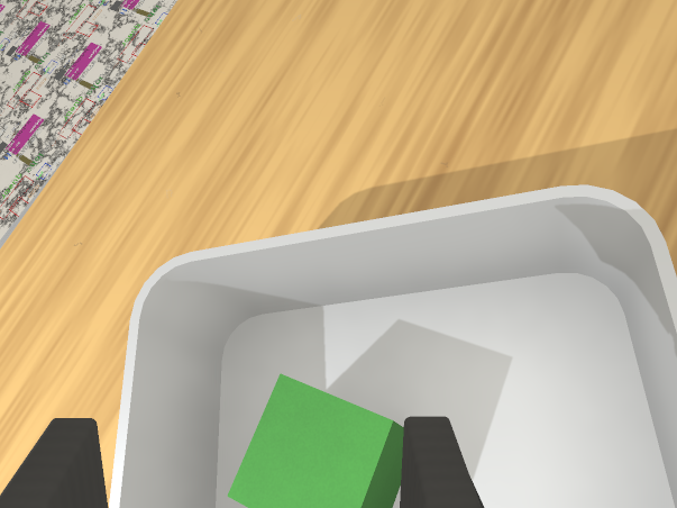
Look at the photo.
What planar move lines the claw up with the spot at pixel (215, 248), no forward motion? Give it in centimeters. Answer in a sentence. Lining up the fingers on the spot at pixel (215, 248) means moving them 2.2 centimetres to the left and 0.3 centimetres up.
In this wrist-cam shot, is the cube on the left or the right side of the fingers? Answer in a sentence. Aligning the TCP with the cube requires a shift to the right.
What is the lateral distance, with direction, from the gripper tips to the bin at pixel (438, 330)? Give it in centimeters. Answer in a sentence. Laterally, the bin lies away from the gripper tips by 5.6 centimetres to the right.
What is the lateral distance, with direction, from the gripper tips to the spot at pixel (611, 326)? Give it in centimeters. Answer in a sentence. To line the gripper up with the spot at pixel (611, 326), it needs to move 10.9 centimetres to the right.
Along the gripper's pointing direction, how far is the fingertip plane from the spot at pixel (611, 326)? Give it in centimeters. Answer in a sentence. The gripper's remaining advance to be level with the spot at pixel (611, 326) is 9.9 centimetres.
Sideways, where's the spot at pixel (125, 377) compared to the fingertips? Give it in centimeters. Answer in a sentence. The left-right offset of the spot at pixel (125, 377) with respect to the end effector is 4.8 centimetres to the left.
